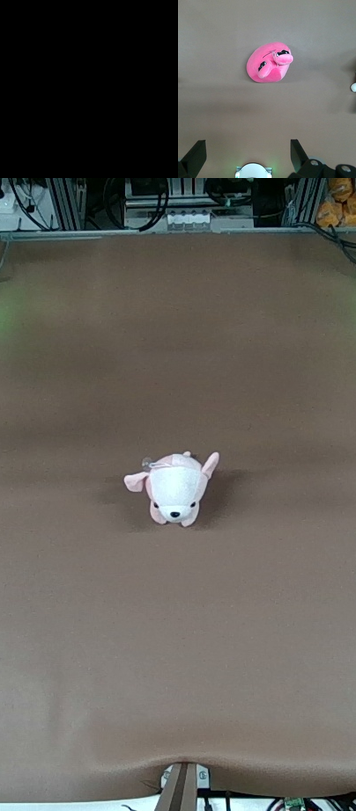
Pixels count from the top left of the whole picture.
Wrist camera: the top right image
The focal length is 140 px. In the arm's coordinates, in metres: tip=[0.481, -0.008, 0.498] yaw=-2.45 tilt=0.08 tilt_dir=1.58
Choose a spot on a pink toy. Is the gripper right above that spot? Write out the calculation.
Pink toy: pixel (269, 62)
Where the gripper would land: (259, 83)
Offset right in the image ≈ 0.034 m
Offset up in the image ≈ 0.091 m
Image right, in the arm's axes = (cos(yaw), sin(yaw)) = (cos(-2.45), sin(-2.45)) = (-0.770, -0.638)
Image up, in the arm's axes = (-sin(yaw), cos(yaw)) = (0.638, -0.770)
Move = offset right × image right + offset up × image up = 0.034 × (-0.770, -0.638) + 0.091 × (0.638, -0.770) = (0.032, -0.092) m
Goal = tip + move = (0.481, -0.008) + (0.032, -0.092) = (0.513, -0.100) m
Length of the move = √(0.032² + (-0.092)²) = 0.097 m
Lined up (within 0.02 m)? 0.097 ≥ 0.02, so no
